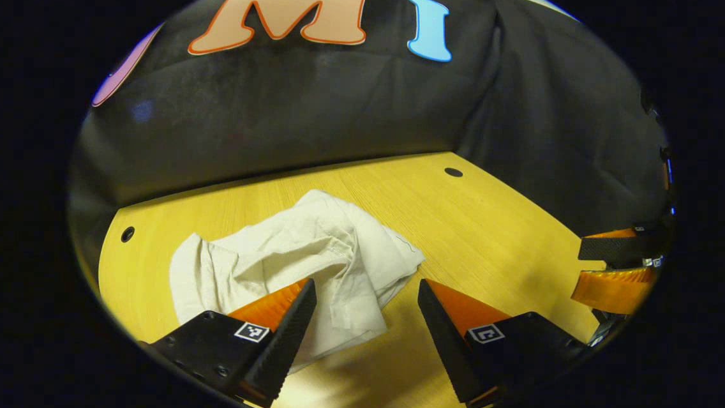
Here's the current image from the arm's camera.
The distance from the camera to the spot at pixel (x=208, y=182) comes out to 35 centimeters.
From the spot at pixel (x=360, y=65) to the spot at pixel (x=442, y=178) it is 36 centimeters.
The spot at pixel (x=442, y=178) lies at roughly 48 centimeters from the camera.
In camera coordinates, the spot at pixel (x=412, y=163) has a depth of 54 centimeters.
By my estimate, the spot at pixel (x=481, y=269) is 27 centimeters from the camera.
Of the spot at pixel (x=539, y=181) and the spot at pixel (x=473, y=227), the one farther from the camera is the spot at pixel (x=539, y=181).
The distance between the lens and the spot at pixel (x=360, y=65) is 32 centimeters.
